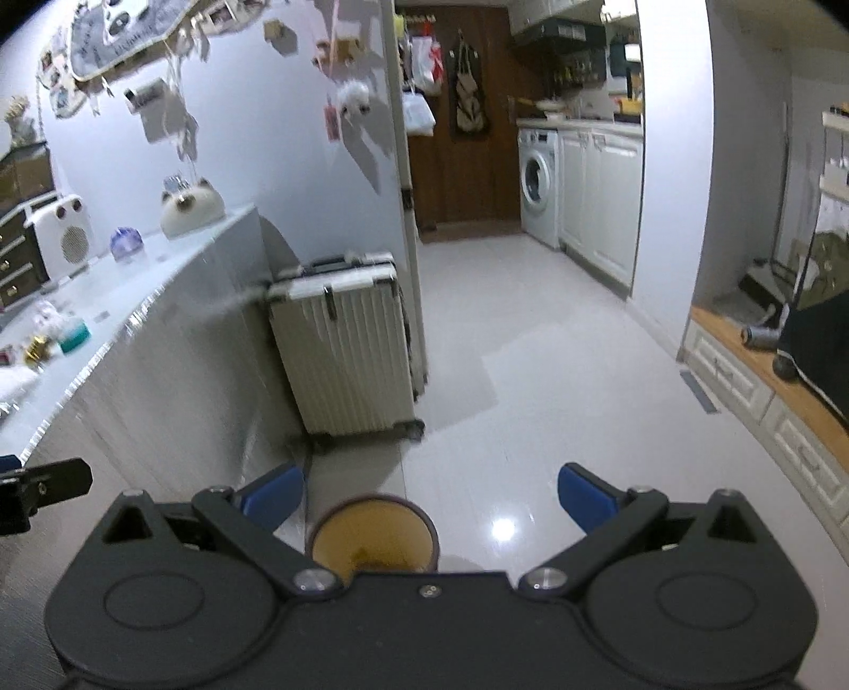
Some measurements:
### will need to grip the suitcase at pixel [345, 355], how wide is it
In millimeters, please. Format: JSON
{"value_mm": 344}

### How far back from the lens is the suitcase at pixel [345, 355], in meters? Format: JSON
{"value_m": 1.01}

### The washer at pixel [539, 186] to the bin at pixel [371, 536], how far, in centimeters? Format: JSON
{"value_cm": 244}

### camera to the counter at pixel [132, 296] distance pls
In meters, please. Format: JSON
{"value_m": 0.44}

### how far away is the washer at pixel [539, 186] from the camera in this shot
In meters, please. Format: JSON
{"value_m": 2.42}

